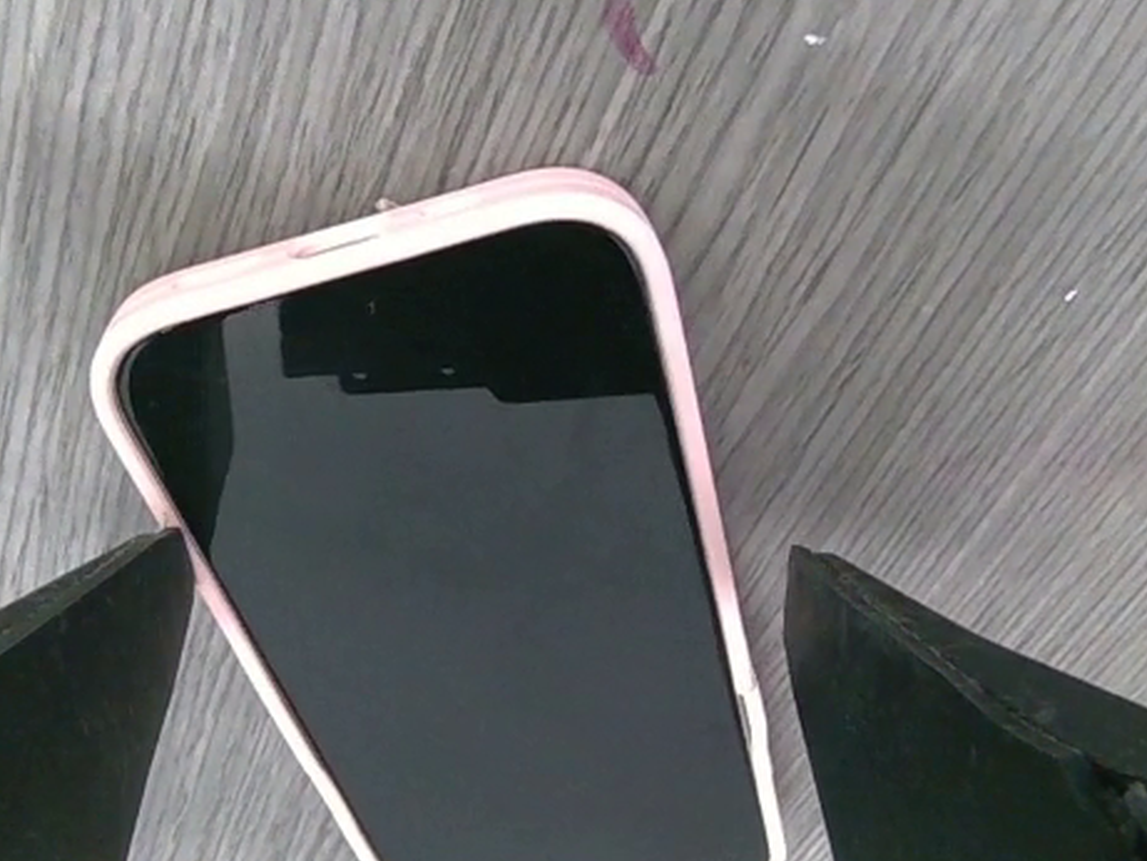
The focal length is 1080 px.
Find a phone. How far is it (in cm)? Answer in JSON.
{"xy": [396, 399], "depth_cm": 14.3}
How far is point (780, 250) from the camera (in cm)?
14.6
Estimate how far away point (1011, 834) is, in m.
0.082
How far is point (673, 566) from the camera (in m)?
0.163
